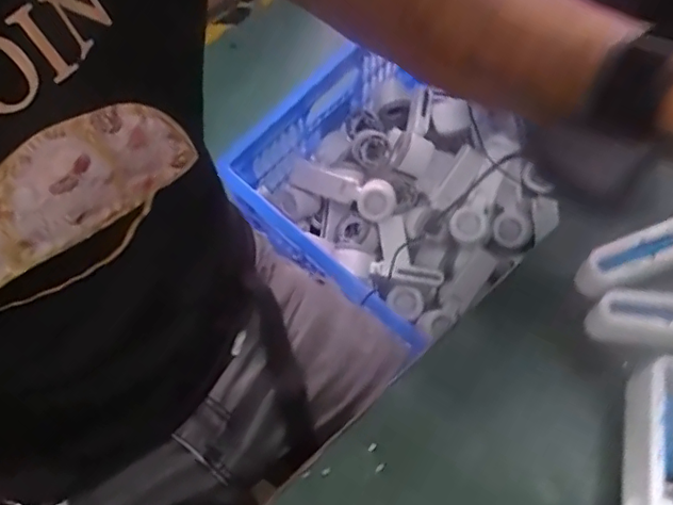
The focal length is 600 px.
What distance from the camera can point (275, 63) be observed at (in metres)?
0.610

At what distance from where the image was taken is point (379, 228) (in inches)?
35.19

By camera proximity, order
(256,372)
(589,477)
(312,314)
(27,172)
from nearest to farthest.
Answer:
1. (27,172)
2. (589,477)
3. (256,372)
4. (312,314)

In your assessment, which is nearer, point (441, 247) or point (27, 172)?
point (27, 172)

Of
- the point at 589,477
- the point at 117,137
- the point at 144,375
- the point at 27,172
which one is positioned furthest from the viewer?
the point at 144,375

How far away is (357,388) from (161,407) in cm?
17.4

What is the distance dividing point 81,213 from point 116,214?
0.092 ft

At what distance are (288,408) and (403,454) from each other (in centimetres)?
16.5

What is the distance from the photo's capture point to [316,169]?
88.4 centimetres

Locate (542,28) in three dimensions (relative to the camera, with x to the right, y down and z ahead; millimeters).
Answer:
(108, -117, 311)

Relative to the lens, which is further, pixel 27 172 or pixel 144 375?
pixel 144 375

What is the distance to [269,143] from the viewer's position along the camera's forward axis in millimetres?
844

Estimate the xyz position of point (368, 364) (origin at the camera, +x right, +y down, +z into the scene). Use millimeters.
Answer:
(30, 103, 544)

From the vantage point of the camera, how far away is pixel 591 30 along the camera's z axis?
29.7cm

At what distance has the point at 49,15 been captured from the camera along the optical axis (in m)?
0.238

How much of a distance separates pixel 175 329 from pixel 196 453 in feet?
0.330

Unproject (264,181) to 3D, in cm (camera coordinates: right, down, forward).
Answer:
(-10.8, -10.7, 89.7)

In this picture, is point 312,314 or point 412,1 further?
point 312,314

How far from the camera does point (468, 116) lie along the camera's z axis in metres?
0.867

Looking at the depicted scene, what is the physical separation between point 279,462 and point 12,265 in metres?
0.335

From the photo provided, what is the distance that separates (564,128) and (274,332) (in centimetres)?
30.0

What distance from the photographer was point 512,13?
0.317 metres

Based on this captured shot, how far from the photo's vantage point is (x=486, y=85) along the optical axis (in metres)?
0.338
